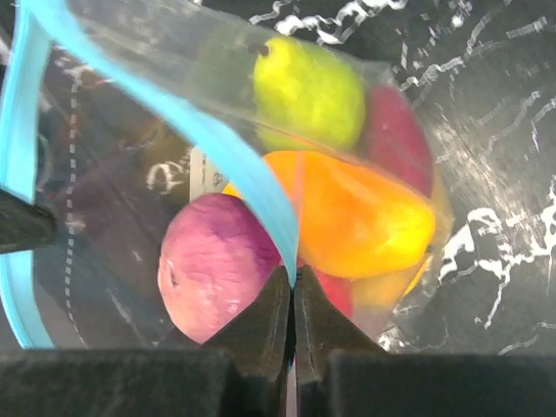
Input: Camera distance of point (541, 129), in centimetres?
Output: 31.3
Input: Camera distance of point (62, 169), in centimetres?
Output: 43.3
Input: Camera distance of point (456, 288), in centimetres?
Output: 33.6
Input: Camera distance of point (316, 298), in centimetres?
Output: 10.9
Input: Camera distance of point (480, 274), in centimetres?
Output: 33.1
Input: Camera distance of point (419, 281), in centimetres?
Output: 34.5
